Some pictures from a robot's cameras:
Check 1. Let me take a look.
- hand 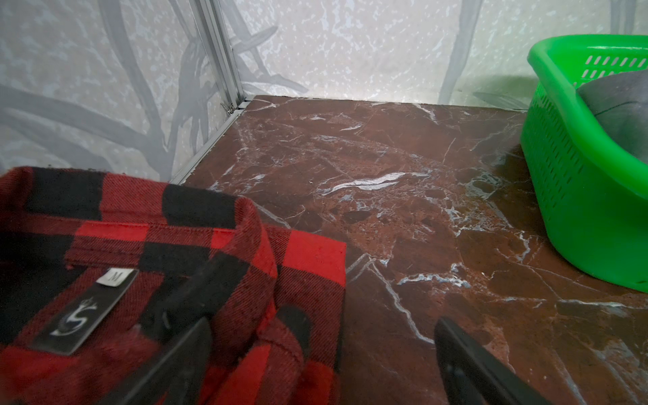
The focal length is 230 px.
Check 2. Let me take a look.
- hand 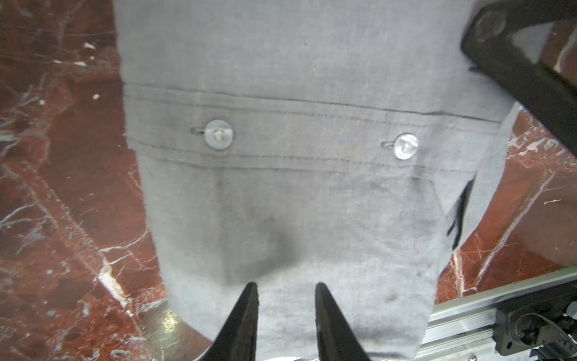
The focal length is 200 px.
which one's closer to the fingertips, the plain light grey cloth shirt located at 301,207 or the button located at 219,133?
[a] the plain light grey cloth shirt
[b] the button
a
